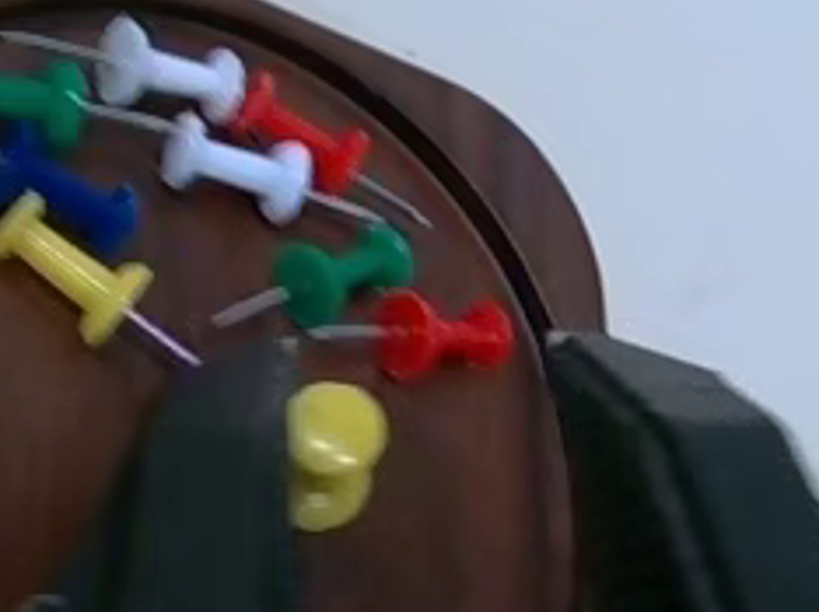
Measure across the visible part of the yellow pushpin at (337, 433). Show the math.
Actual size ≈ 1.4 cm
Edges: (337, 382), (337, 529)
Size in pixels = 529 - 382 = 147 px
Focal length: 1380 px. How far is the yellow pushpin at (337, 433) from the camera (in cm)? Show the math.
Depth = focal length · actual size / size in pixels = 1380 · 1.4 / 147 = 13.1 cm
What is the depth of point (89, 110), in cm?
12.8
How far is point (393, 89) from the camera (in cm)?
15.2
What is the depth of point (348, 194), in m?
0.15
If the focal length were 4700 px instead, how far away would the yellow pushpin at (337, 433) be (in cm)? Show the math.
Depth = focal length · actual size / size in pixels = 4700 · 1.4 / 147 = 44.8 cm
